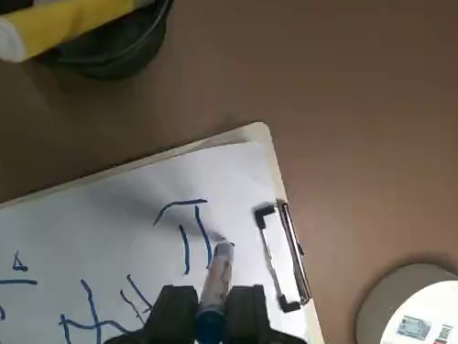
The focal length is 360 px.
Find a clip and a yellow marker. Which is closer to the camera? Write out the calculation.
Clip: at (276, 256), depth ≈ 29.0 cm
Yellow marker: at (70, 16), depth ≈ 15.2 cm
Compare the depths: 15.2 < 29.0
Closer to the camera: yellow marker
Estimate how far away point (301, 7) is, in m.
0.26
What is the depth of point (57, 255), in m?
0.26
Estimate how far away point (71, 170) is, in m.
0.25
